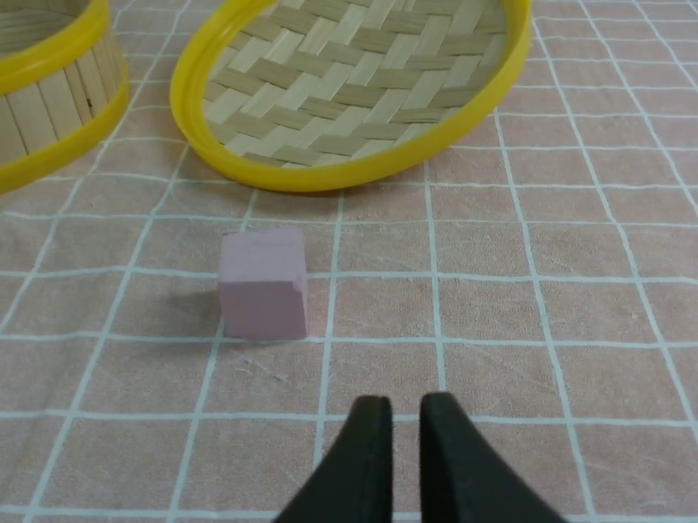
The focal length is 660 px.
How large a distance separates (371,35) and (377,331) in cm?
22.9

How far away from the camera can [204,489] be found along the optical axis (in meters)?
0.240

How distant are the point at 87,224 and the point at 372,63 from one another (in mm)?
198

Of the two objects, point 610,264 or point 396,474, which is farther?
point 610,264

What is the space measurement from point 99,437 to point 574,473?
0.180 meters

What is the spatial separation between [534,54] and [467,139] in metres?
0.140

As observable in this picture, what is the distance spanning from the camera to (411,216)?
1.171 feet

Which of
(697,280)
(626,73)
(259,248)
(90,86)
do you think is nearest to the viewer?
(259,248)

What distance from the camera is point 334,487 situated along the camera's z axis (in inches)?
3.28

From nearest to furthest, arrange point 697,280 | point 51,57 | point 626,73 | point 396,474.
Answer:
point 396,474 < point 697,280 < point 51,57 < point 626,73

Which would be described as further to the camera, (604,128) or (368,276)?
(604,128)

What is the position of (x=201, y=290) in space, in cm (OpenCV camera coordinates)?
(-7.0, 1.4, 31.8)

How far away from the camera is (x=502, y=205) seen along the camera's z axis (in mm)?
362

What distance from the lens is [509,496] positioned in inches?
3.13

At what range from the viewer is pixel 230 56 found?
0.465 meters

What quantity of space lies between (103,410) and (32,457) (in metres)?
0.030

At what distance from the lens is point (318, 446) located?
251 millimetres

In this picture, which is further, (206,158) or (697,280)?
(206,158)

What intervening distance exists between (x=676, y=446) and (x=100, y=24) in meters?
0.388

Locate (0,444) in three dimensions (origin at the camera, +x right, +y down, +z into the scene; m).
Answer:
(-0.132, 0.070, 0.256)

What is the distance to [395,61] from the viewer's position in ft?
1.341

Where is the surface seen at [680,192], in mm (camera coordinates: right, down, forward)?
(188, -39, 368)

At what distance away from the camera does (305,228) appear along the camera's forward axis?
1.144ft
